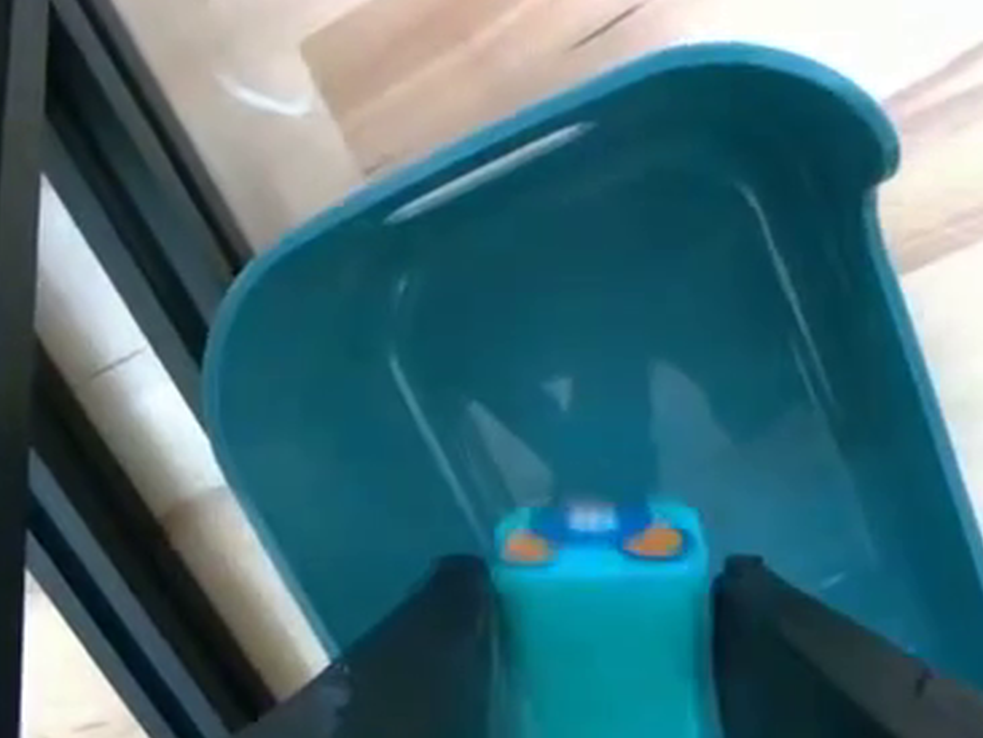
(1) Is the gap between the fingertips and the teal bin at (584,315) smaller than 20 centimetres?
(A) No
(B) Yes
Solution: B
